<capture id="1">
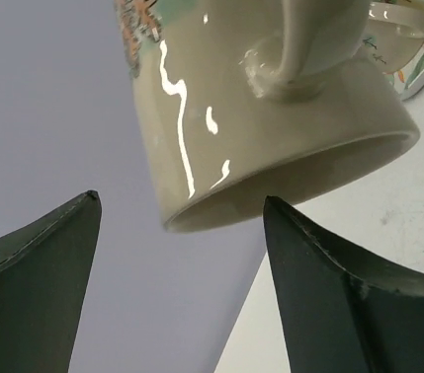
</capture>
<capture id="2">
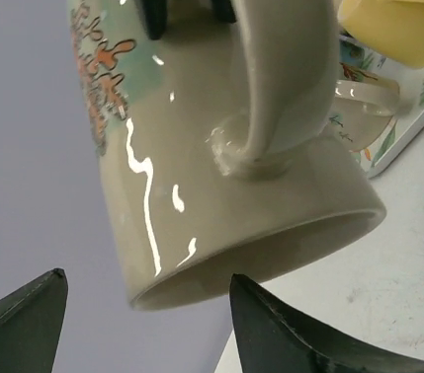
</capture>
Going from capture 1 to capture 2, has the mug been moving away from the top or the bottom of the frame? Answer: the top
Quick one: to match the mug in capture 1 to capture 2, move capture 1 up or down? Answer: down
